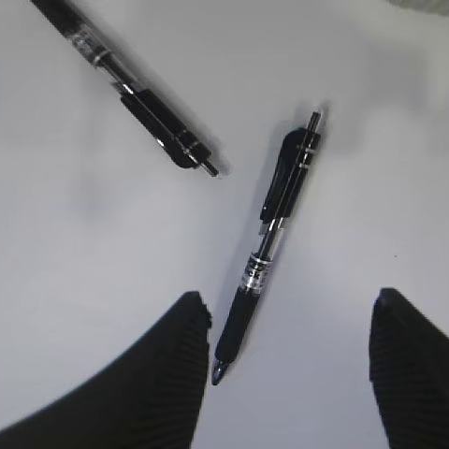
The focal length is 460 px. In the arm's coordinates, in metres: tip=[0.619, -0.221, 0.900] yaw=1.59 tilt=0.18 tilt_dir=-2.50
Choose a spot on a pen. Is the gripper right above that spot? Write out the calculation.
Pen: pixel (299, 145)
Spot straight below the gripper: (304, 197)
Error right in the image ~ -0.003 m
Error up in the image ~ 0.026 m
Image right, in the arm's axes = (cos(yaw), sin(yaw)) = (cos(1.59), sin(1.59)) = (-0.019, 1.000)
Image up, in the arm's axes = (-sin(yaw), cos(yaw)) = (-1.000, -0.019)
Move = error right * image right + error up * image up = -0.003 * (-0.019, 1.000) + 0.026 * (-1.000, -0.019) = (-0.026, -0.003) m
Target = tip + move = (0.619, -0.221) + (-0.026, -0.003) = (0.593, -0.224) m
Distance to move = sqrt((-0.026)**2 + (-0.003)**2) = 0.026 m
Lined up (within 0.02 m)? 0.026 >= 0.02, so no
